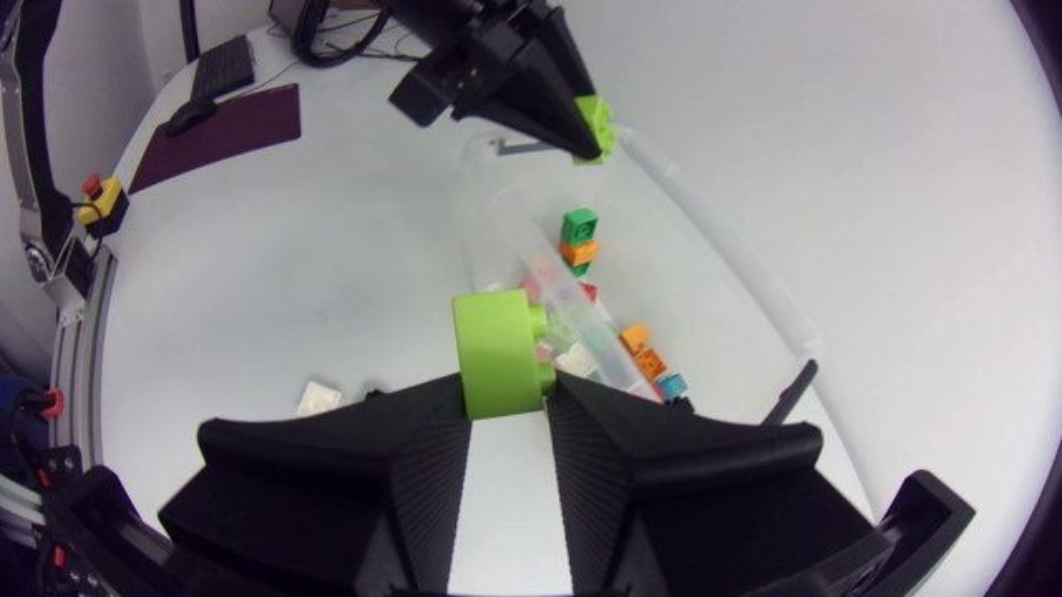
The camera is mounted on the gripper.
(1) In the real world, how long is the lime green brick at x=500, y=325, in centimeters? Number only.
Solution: 3.1
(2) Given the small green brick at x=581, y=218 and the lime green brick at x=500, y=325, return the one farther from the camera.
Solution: small green brick
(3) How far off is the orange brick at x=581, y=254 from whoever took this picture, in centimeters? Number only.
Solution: 39.9
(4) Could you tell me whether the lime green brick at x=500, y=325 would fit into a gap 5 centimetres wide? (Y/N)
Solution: Y.
